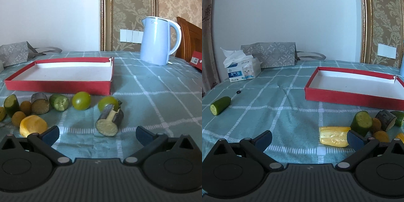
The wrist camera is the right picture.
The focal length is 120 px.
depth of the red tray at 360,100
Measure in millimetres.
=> About 239 millimetres.
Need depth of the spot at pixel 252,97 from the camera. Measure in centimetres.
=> 31 centimetres or so.
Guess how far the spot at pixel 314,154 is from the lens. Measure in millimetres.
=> Its depth is about 157 millimetres.
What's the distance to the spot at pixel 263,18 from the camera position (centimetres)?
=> I'd estimate 67 centimetres.
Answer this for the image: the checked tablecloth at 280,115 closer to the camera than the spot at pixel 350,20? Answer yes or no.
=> yes
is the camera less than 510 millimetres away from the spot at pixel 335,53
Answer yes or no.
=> no
